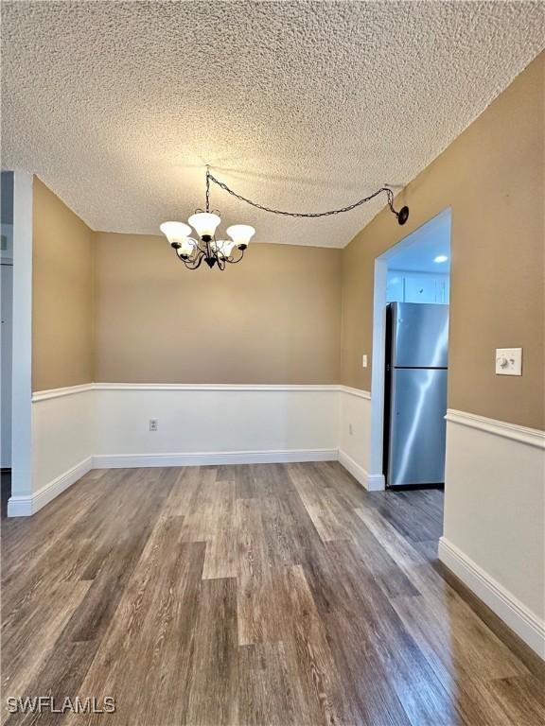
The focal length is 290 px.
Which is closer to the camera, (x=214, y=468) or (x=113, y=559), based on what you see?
(x=113, y=559)

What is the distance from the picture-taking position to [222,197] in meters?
2.34

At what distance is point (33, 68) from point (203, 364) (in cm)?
237

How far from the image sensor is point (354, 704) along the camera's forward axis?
0.98 m

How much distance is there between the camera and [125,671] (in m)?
1.07

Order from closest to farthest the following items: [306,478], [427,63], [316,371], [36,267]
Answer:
[427,63]
[36,267]
[306,478]
[316,371]

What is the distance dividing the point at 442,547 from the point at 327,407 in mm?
1812

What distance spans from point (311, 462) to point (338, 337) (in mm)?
1490

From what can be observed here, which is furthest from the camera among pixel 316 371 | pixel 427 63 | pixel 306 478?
pixel 316 371

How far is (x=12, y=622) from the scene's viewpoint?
4.17ft

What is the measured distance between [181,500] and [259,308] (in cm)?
206

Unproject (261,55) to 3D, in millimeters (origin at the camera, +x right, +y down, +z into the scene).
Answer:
(-46, -1315, 1235)

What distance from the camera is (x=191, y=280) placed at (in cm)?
318

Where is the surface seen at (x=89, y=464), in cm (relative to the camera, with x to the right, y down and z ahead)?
(-190, 105, 300)

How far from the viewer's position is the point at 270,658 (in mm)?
1127

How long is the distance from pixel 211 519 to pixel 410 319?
2.36 metres

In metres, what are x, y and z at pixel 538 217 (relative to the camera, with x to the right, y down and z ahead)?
(1.10, -0.60, 1.19)

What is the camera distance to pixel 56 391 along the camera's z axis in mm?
2441

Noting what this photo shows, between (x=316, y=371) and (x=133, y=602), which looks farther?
(x=316, y=371)

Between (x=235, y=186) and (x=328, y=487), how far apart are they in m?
2.66

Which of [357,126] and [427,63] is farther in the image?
[357,126]

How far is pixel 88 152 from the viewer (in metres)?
1.87

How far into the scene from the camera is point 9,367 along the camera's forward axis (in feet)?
9.53
